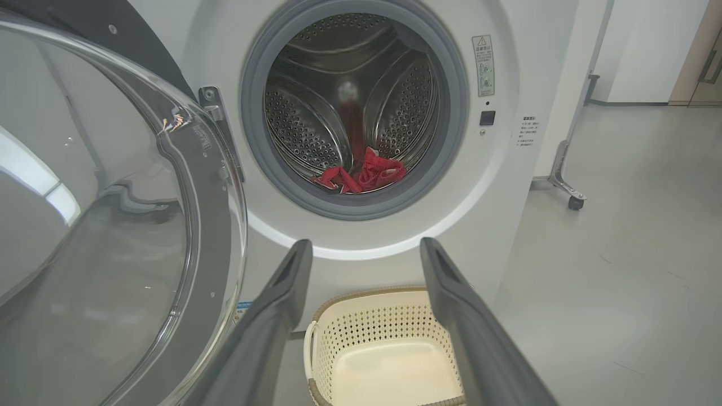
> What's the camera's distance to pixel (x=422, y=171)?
approximately 43.5 centimetres
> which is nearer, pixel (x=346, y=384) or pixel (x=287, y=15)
pixel (x=287, y=15)
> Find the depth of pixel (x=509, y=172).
approximately 41.0 centimetres
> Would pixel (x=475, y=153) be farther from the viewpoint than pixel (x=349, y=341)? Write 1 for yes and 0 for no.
0
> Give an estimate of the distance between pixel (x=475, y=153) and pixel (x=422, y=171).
approximately 8.2 centimetres
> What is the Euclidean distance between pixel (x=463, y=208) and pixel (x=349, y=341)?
approximately 31.4 centimetres
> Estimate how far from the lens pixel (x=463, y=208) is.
approximately 45.5 centimetres
